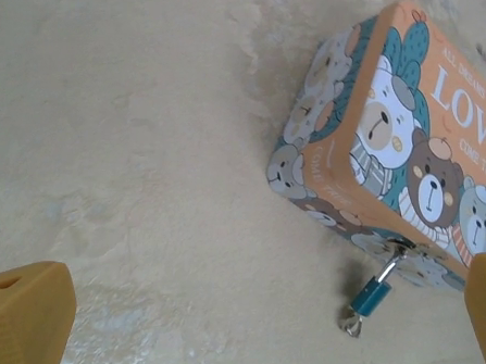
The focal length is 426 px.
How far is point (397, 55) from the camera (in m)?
0.240
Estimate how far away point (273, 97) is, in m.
0.277
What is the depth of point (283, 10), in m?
0.297
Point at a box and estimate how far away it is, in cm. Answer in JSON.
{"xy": [430, 136], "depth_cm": 24.4}
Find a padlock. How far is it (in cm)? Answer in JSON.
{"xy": [370, 297], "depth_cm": 26.3}
